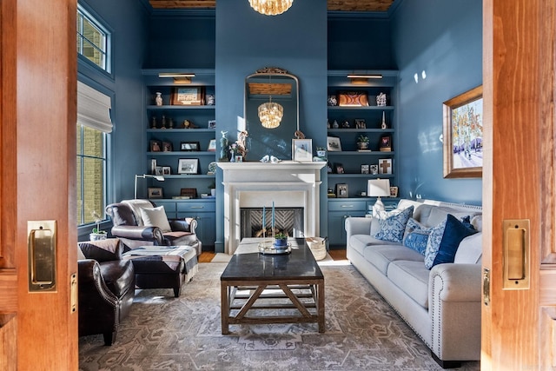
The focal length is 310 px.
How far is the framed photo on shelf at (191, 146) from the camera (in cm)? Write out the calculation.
Endpoints: (180, 146), (200, 146)
Real size ≈ 37.1 cm
Size in the image = 200 − 180 = 20 px
Distance from the camera = focal length × real size / size in the image = 310 × 37.1 / 20 = 575.0 cm
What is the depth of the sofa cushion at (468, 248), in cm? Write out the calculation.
Endpoints: (475, 233), (475, 264)
Real size ≈ 21.3 cm
Size in the image = 264 − 233 = 31 px
Distance from the camera = focal length × real size / size in the image = 310 × 21.3 / 31 = 213.0 cm
